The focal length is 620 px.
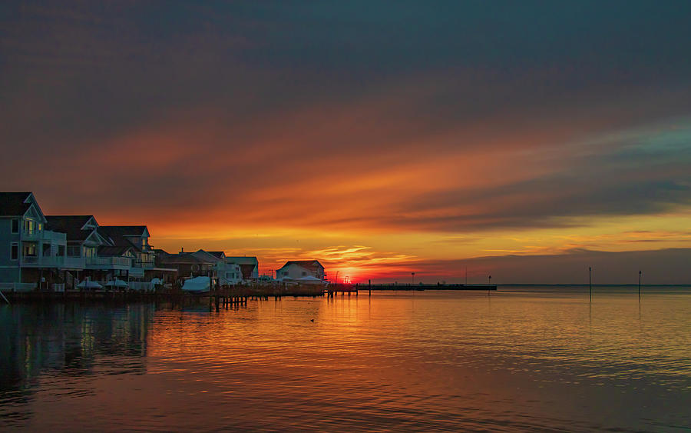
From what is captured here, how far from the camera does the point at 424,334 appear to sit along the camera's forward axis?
52375mm

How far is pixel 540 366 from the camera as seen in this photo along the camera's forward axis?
33.5 metres

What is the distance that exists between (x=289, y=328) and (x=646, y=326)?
37.7 metres

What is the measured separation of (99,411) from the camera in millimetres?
21016

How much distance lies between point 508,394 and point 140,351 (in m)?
21.6

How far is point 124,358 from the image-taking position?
109ft

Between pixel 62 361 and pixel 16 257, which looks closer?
pixel 62 361

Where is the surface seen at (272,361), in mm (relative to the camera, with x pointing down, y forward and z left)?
(7887, 33781, 4007)

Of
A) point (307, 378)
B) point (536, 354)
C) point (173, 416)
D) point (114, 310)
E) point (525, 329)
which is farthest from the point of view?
point (114, 310)

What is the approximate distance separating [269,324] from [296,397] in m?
36.8

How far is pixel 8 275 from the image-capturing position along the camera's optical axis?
258 ft

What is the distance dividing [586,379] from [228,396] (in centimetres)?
1711

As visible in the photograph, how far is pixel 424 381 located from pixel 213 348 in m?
16.1

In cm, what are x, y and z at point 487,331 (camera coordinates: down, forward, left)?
(1036, 5562, -1275)

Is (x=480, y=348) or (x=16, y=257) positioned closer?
(x=480, y=348)

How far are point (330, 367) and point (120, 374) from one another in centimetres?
1028

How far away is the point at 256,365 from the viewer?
105 ft

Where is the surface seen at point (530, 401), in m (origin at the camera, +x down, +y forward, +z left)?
(7.27, 24.39, -7.32)

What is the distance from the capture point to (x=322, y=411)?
2170cm

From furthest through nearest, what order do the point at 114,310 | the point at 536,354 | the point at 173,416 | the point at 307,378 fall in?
the point at 114,310
the point at 536,354
the point at 307,378
the point at 173,416

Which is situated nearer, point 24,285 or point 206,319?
point 206,319

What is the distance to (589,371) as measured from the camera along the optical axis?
32.3 metres

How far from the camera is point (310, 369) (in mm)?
31078
